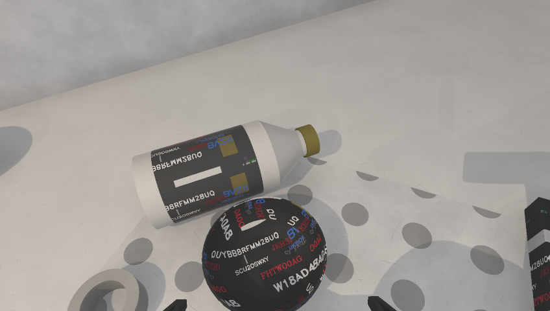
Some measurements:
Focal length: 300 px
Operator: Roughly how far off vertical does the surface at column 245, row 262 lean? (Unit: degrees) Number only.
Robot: 90
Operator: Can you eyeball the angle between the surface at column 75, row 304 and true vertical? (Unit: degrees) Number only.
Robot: 90
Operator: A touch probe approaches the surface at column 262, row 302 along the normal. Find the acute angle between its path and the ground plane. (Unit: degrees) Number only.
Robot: 54
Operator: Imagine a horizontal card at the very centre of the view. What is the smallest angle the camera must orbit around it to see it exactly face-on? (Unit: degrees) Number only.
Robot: 41
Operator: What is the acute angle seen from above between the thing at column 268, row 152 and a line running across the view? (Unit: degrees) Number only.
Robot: 22
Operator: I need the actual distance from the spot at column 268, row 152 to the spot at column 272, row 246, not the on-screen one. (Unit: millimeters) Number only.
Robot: 80
